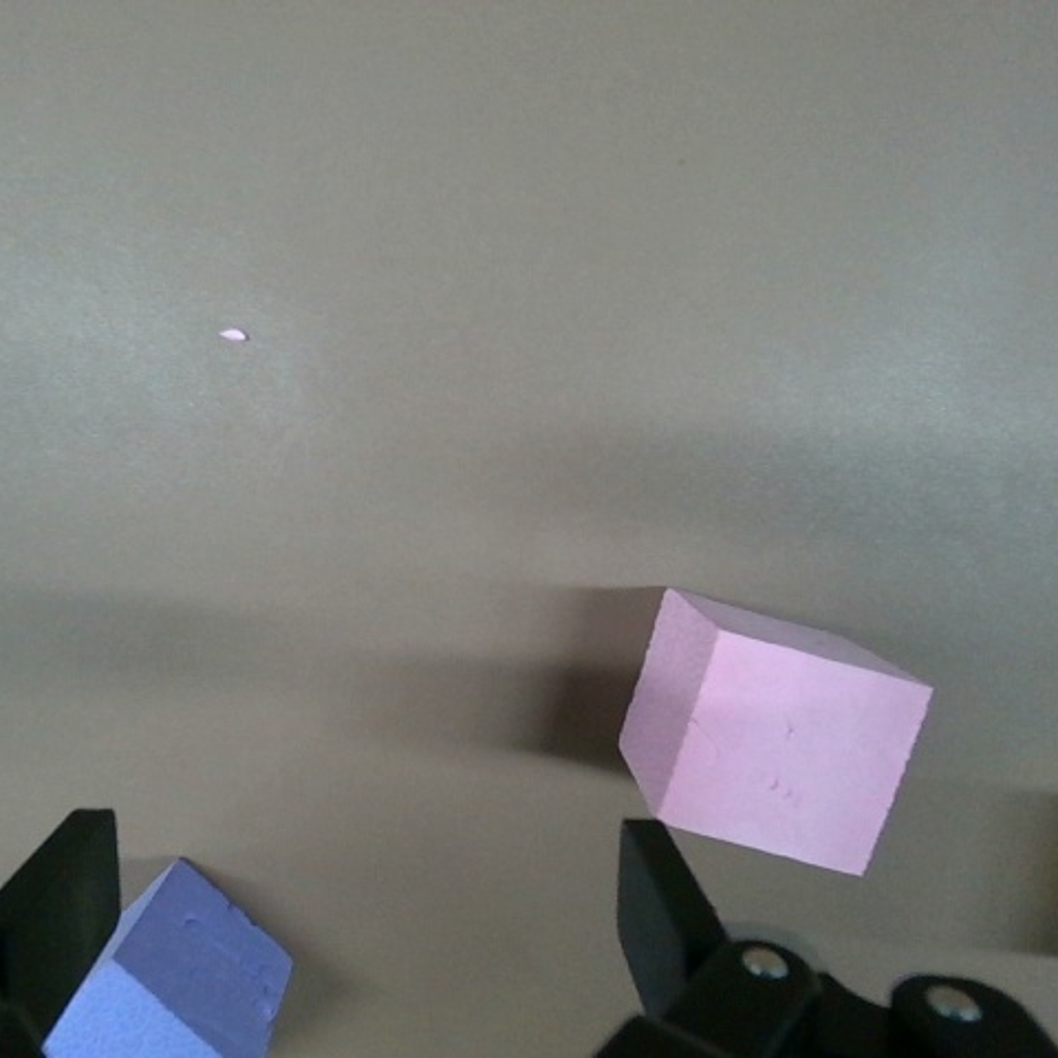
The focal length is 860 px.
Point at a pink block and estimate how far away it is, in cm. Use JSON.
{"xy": [765, 739], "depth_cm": 24.0}
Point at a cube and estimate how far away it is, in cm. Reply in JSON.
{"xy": [188, 979], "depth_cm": 26.9}
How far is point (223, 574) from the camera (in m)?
0.30
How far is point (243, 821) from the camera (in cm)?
30.9
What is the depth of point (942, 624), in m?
0.29
